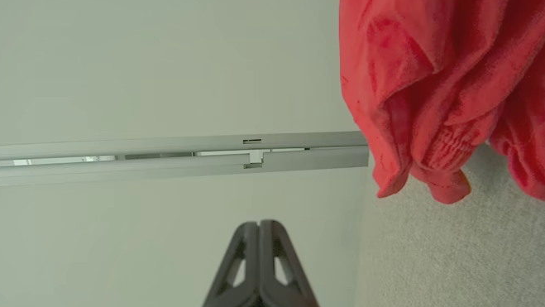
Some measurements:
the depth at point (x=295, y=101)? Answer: It's about 0.741 m away.
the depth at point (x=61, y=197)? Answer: It's about 0.752 m away.
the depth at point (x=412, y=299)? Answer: It's about 0.289 m away.
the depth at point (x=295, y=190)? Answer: It's about 0.786 m away.
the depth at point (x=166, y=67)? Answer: It's about 0.702 m away.
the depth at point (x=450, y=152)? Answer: It's about 0.157 m away.
